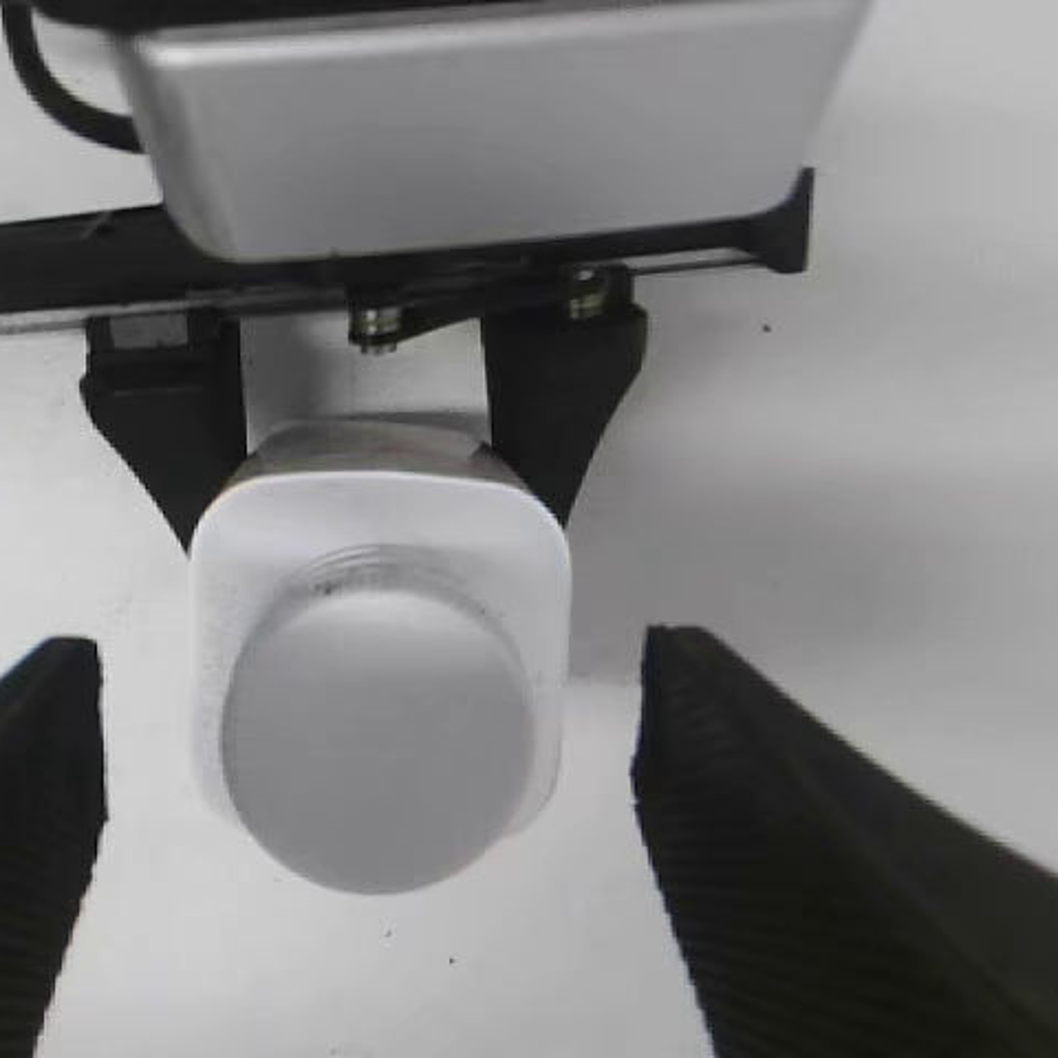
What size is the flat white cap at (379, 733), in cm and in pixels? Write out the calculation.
Physical size ≈ 3.9 cm
Edge pixels: (379, 578), (379, 891)
Size in pixels = 891 - 578 = 313 px
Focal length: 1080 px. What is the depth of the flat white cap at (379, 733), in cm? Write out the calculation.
Depth = focal length * physical size / size in pixels = 1080 * 3.9 / 313 = 13.5 cm
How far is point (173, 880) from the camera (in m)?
0.260
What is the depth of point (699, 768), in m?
0.102
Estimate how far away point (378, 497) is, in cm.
15.1
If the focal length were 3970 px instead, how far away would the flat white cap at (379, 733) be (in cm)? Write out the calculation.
Depth = focal length * physical size / size in pixels = 3970 * 3.9 / 313 = 49.5 cm
